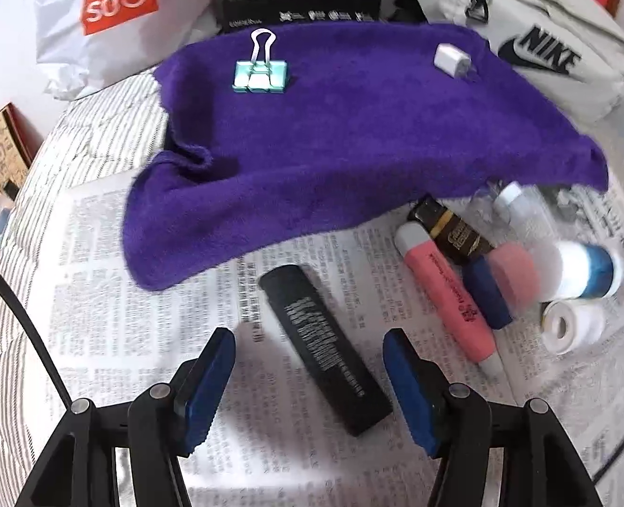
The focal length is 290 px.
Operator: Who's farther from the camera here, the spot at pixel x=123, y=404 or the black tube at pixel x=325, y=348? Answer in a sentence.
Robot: Ranking the spot at pixel x=123, y=404 and the black tube at pixel x=325, y=348 by depth, the farther comes out as the black tube at pixel x=325, y=348.
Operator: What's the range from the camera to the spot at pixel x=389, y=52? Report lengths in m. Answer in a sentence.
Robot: Looking through the camera, the spot at pixel x=389, y=52 is about 0.244 m away.
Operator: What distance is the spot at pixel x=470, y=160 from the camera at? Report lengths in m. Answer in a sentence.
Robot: From the viewpoint of this photo, the spot at pixel x=470, y=160 is 0.135 m away.
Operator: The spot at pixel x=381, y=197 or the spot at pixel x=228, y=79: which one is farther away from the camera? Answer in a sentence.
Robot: Measured from the camera, the farther of the spot at pixel x=381, y=197 and the spot at pixel x=228, y=79 is the spot at pixel x=228, y=79.
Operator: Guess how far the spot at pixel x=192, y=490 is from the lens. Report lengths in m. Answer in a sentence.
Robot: The z-distance from the camera to the spot at pixel x=192, y=490 is 0.086 m.
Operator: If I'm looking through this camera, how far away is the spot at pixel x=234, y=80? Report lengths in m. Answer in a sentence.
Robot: The spot at pixel x=234, y=80 lies at roughly 0.213 m from the camera.
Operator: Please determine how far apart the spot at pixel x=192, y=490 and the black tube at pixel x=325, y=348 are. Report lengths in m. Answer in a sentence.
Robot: The straight-line distance between the spot at pixel x=192, y=490 and the black tube at pixel x=325, y=348 is 0.089 m.
